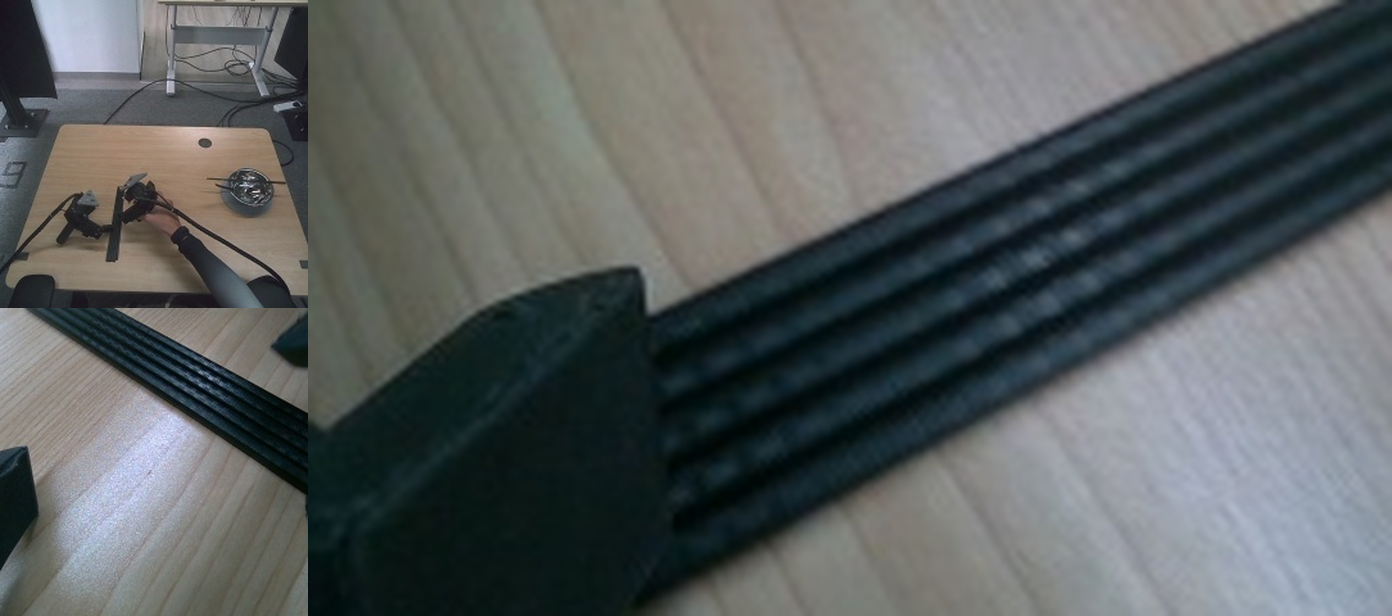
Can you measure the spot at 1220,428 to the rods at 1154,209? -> Around 2.5 centimetres
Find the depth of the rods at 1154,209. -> Around 12.5 centimetres
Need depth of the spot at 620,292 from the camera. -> Around 8.4 centimetres
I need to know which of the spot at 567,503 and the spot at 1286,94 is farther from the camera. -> The spot at 1286,94
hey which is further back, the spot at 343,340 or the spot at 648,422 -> The spot at 343,340
